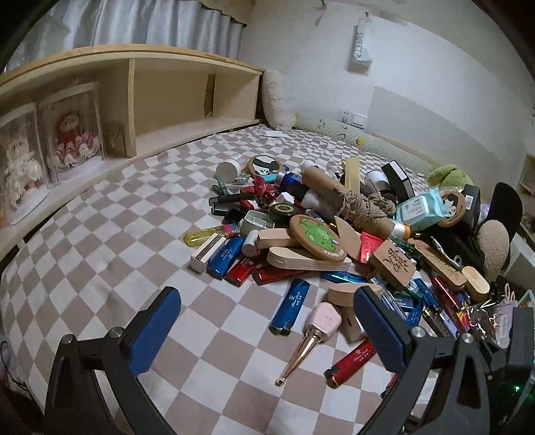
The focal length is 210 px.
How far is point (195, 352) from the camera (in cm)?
15.3
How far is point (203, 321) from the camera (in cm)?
18.1
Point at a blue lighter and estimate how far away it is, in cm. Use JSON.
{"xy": [290, 306], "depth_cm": 21.4}
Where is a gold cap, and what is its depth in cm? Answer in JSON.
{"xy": [314, 335], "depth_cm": 18.3}
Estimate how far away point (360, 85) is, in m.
0.88
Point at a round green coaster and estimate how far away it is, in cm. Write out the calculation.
Pixel: (318, 238)
Edge pixels: (292, 218), (344, 259)
Size in the image = √((344 - 292)² + (259 - 218)²) = 66 px
True size ≈ 9.3 cm
Depth = focal length · true size / size in the image = 210 · 9.3 / 66 = 29.6 cm
